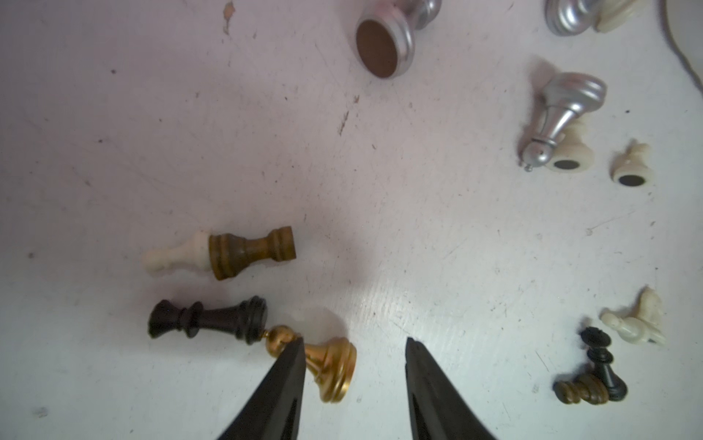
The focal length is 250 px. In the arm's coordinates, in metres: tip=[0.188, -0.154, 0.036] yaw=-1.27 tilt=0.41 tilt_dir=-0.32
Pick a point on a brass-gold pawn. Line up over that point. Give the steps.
Brass-gold pawn: at (330, 366)
Going straight down, the gripper lands at: (339, 316)
Offset right in the image ≈ -0.007 m
Offset up in the image ≈ -0.013 m
Image right, in the arm's axes = (cos(yaw), sin(yaw)) = (cos(-1.27), sin(-1.27)) = (0.296, -0.955)
Image up, in the arm's axes = (-sin(yaw), cos(yaw)) = (0.955, 0.296)
Move = offset right × image right + offset up × image up = -0.007 × (0.296, -0.955) + (-0.013) × (0.955, 0.296) = (-0.014, 0.003) m
New position = tip + move = (0.188, -0.154) + (-0.014, 0.003) = (0.174, -0.151) m
Length of the move = √((-0.014)² + 0.003²) = 0.014 m
Lined up already (within 0.02 m)? 0.014 < 0.02, so yes
